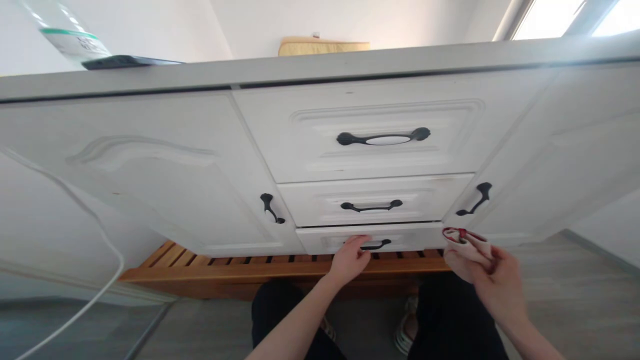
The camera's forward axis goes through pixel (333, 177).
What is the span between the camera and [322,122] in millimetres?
220

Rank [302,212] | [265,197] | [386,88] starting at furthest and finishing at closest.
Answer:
[302,212] > [265,197] > [386,88]

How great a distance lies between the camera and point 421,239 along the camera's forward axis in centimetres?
47.2

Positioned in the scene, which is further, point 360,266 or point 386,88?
point 360,266

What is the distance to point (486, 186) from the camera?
32.5cm

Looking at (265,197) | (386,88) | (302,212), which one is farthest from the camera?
(302,212)

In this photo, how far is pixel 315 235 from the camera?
452 mm

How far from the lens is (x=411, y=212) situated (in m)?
0.392

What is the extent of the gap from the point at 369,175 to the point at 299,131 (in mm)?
161

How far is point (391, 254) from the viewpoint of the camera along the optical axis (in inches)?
23.82

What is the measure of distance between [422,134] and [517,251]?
0.873m

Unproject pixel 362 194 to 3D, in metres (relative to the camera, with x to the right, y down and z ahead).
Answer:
(0.064, 0.050, 0.340)

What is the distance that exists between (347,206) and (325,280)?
21.5 cm

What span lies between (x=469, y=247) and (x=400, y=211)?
0.144 metres

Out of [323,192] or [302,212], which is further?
[302,212]

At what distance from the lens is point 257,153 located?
262mm

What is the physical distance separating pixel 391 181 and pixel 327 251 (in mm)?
399

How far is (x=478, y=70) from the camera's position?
178 millimetres

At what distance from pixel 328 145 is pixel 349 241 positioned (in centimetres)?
32.4

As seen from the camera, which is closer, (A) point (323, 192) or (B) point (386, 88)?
(B) point (386, 88)

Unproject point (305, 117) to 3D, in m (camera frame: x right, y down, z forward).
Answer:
(-0.039, -0.110, 0.215)

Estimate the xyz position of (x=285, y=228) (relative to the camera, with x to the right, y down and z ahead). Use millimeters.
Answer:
(-135, 191, 443)

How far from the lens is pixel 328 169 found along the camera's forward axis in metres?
0.282
